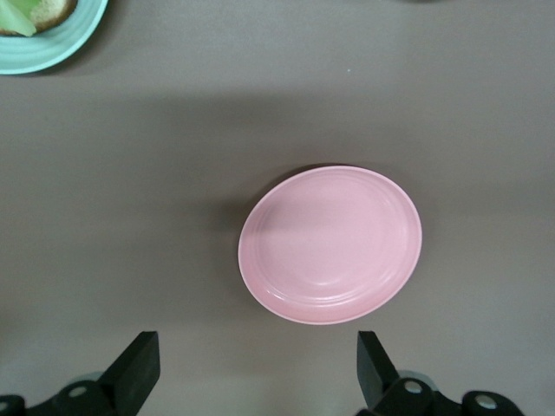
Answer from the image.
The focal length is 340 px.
Q1. Compute the depth of point (259, 91) in camera coordinates.
A1. 12.1 in

Q2. Find the distance between point (149, 397) and the camera.
A2. 18.1 in

Q3. Assess if point (140, 211) is at a larger distance from the camera than point (402, 347). Reply YES or NO.
A3. NO

Q4. Tell me how far it is between point (140, 211) and point (469, 198).
A4. 14.1 in

Q5. distance camera point (469, 198)
A5. 14.8 in

Q6. Calculate the distance from point (445, 263) to point (259, 91).
A6. 11.9 in

Q7. How much distance separates the camera from point (240, 367)?
A7. 17.8 in

